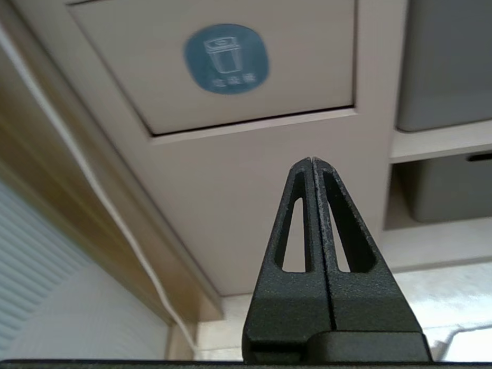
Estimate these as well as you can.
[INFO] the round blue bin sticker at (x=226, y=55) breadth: 9.6 centimeters
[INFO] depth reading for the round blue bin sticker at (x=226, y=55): 40.2 centimeters
